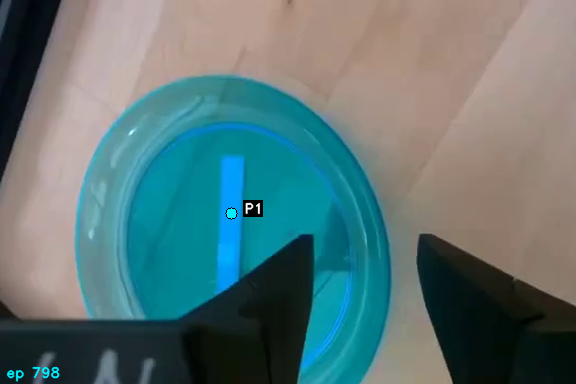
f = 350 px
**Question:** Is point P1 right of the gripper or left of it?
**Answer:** left

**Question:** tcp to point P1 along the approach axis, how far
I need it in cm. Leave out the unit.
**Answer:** 4.4

